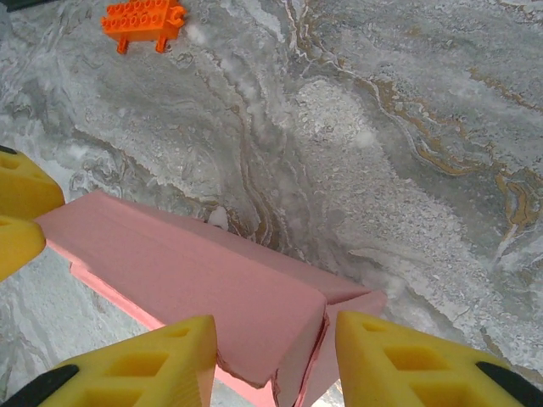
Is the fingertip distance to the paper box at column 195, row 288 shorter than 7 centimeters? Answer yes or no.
yes
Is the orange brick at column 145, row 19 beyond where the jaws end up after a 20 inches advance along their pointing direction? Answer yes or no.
no
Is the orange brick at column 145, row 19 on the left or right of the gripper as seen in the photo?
left
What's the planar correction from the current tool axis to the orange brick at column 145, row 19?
left: 12.5 centimeters, then up: 9.9 centimeters
